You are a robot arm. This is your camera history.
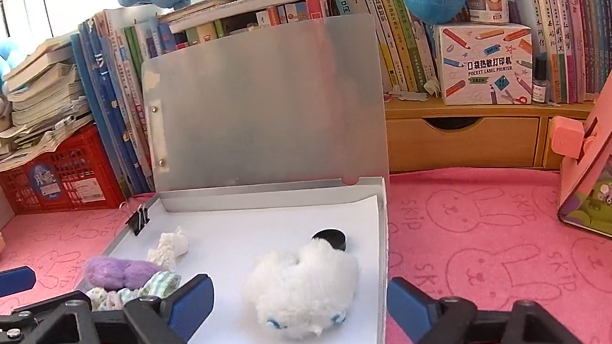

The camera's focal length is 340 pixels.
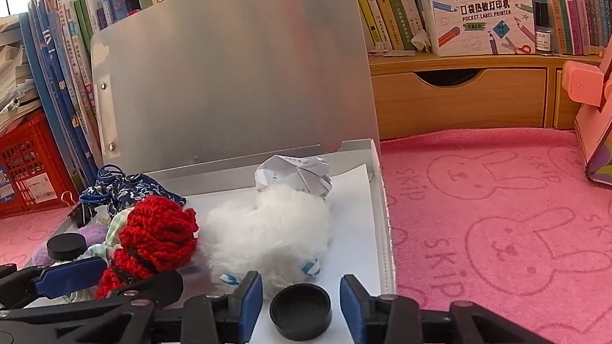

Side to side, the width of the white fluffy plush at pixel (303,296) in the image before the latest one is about 89mm.
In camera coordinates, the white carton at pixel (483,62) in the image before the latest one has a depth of 330mm.
